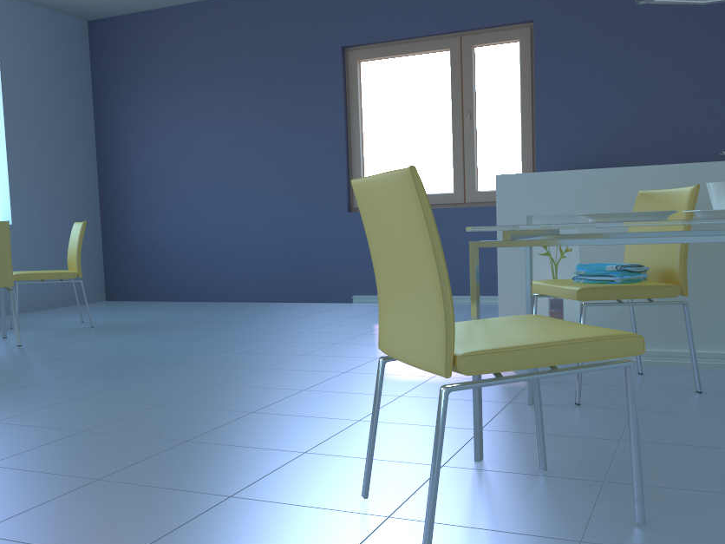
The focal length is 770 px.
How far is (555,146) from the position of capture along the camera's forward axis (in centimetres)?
533

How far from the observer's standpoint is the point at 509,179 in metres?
3.27

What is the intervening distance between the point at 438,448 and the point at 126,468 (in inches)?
39.2

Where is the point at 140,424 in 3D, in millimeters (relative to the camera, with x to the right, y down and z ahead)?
(-701, 483, 2431)

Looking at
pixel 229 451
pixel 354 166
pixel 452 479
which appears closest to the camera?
pixel 452 479

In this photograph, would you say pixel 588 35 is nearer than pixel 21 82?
Yes

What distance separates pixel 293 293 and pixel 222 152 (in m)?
1.33

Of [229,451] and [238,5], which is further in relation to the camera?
[238,5]

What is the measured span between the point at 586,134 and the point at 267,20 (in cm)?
269

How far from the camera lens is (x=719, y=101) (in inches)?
193

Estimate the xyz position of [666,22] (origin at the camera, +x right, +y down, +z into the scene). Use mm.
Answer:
(1966, -1614, 4991)

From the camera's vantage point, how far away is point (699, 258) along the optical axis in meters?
2.98

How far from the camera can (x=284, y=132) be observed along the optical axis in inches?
244

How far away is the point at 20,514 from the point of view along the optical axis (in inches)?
65.9

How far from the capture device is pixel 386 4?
5768mm

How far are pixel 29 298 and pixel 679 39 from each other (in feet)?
17.1

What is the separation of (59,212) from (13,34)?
145 cm

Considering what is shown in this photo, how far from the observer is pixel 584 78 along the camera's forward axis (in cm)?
522

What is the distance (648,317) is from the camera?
3072 mm

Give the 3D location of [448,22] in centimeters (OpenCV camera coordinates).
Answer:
(62, -179, 558)

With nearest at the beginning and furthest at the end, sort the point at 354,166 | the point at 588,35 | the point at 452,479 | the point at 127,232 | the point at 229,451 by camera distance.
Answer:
the point at 452,479 < the point at 229,451 < the point at 588,35 < the point at 354,166 < the point at 127,232

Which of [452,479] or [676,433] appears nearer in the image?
[452,479]

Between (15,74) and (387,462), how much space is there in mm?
5513
